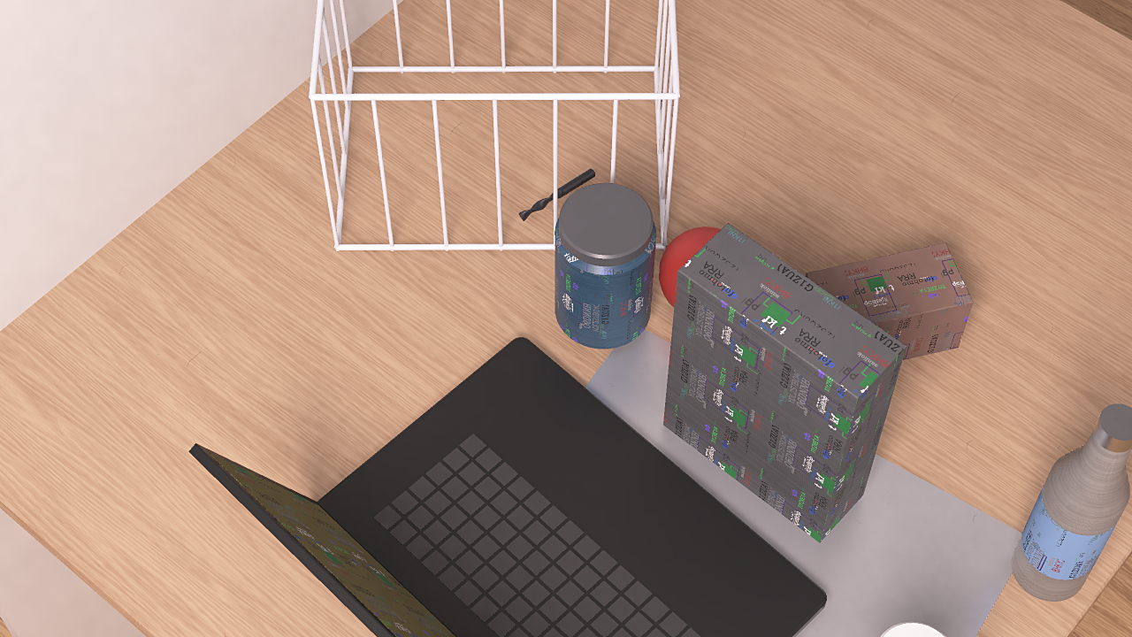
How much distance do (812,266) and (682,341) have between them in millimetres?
260

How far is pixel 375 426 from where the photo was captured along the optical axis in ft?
5.142

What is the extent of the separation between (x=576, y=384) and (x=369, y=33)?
18.04 inches

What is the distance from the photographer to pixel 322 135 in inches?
68.58

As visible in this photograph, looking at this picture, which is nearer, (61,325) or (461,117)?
(61,325)

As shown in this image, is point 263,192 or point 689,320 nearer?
point 689,320

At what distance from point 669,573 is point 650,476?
89 millimetres

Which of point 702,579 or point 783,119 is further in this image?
point 783,119

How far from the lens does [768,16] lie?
1.828 meters

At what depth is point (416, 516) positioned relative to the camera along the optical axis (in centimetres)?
150.3

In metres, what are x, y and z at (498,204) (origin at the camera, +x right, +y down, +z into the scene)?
(-0.059, -0.099, 1.612)

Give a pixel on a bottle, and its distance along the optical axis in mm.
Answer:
(1076, 510), 1361 mm

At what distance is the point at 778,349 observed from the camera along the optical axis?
1.348 meters

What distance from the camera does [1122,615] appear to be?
229.0 cm

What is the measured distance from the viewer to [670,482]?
152.2 centimetres

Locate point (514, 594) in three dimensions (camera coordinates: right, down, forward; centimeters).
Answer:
(-4.1, 21.8, 146.5)

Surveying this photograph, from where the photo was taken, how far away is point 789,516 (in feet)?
4.958

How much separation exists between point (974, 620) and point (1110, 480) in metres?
0.191
